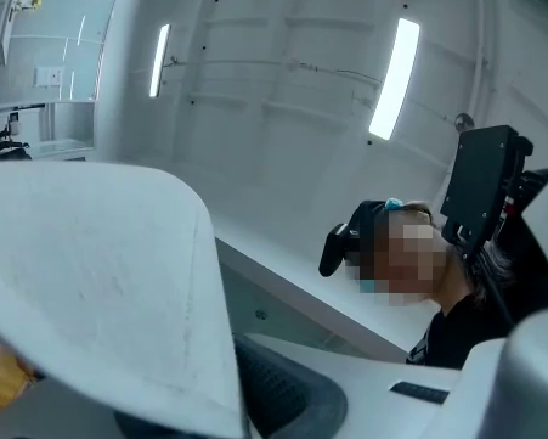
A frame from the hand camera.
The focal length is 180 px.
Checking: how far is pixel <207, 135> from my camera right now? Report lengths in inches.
Maybe 114.1 inches.
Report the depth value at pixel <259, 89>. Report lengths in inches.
Somewhere near 97.1 inches.
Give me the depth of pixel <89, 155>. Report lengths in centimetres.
Approximately 232.7 centimetres.
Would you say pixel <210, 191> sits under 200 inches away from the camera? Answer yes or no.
yes
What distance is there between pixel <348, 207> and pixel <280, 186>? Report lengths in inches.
I get 38.1 inches.
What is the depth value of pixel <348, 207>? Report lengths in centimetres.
It's 239.6 centimetres away.
